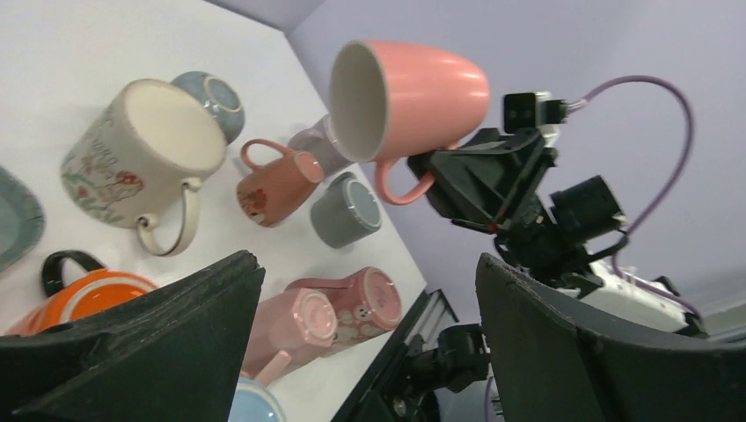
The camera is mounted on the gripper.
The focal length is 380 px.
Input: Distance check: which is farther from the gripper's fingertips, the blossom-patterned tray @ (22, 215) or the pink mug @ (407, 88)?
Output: the blossom-patterned tray
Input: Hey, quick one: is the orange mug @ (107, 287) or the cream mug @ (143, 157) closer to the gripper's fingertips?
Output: the orange mug
